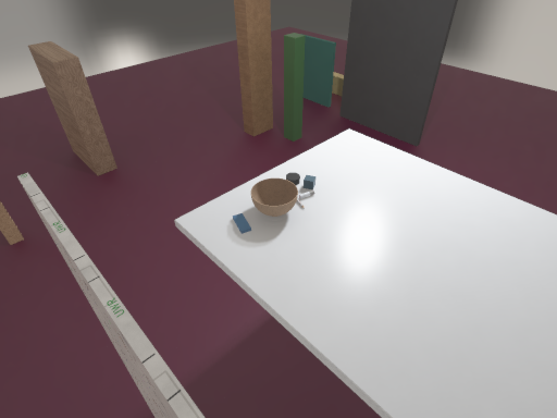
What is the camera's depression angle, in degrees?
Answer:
39
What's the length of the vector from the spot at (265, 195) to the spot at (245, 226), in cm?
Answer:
13.9
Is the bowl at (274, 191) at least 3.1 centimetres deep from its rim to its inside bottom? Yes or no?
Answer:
yes
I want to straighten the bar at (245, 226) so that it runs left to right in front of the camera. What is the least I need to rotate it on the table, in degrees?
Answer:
65
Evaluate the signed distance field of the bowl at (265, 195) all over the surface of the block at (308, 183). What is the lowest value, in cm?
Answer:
7.9
